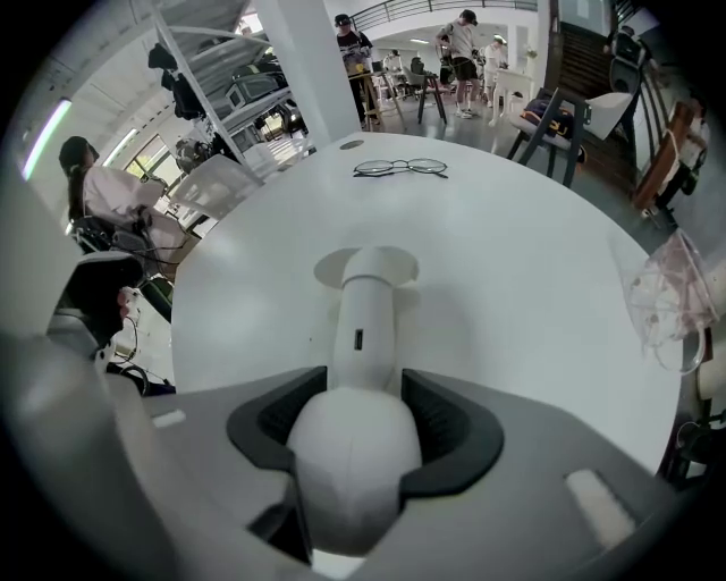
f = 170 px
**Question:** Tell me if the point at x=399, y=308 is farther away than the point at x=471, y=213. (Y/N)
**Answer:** N.

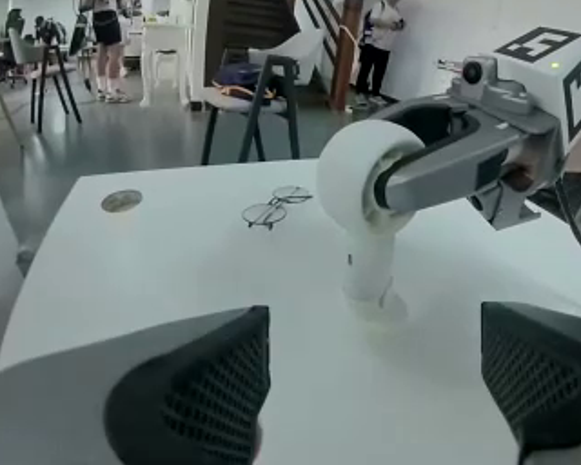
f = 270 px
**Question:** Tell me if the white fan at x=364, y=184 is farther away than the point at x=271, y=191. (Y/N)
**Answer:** N.

